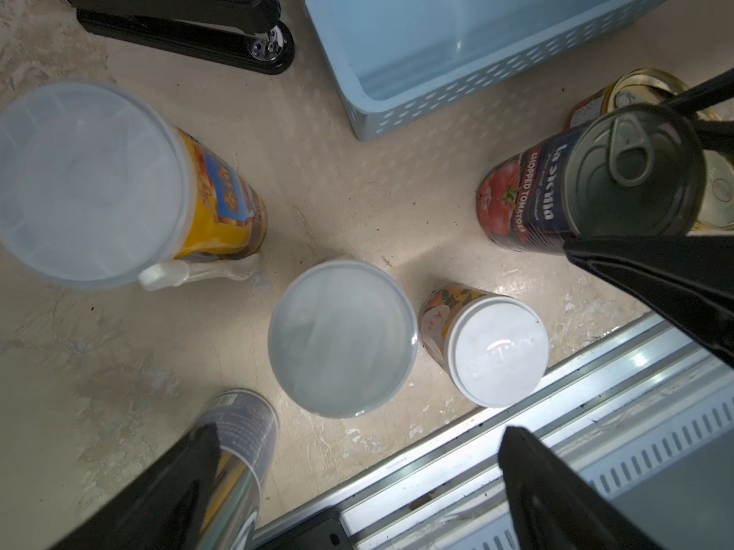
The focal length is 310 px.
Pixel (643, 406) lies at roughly 0.283 meters from the camera.
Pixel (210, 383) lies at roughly 0.247 meters from the camera.
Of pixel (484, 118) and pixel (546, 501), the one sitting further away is pixel (484, 118).
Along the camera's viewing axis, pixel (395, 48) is 0.236 meters out.
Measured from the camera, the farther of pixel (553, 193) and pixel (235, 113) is pixel (235, 113).
